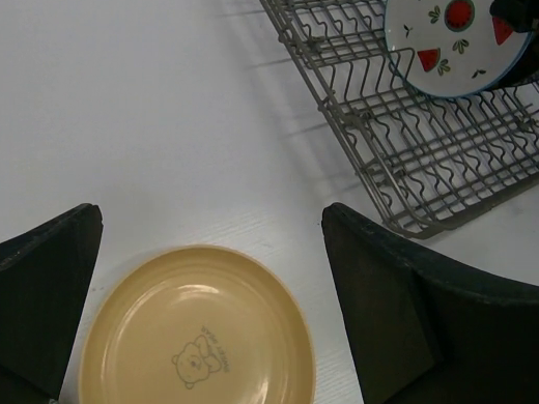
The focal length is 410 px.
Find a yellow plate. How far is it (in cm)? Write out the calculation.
Position in the image: (199, 335)
Edge pixels: (92, 326), (306, 326)
Size in the image = 306 - 92 = 214 px
Physical size: about 18.7 cm
Depth = focal length * physical size / size in the image = 410 * 18.7 / 214 = 35.8 cm
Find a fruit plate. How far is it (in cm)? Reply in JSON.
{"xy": [458, 13], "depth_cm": 50.1}
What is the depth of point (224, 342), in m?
0.363
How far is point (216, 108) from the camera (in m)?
0.466
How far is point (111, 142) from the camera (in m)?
0.413
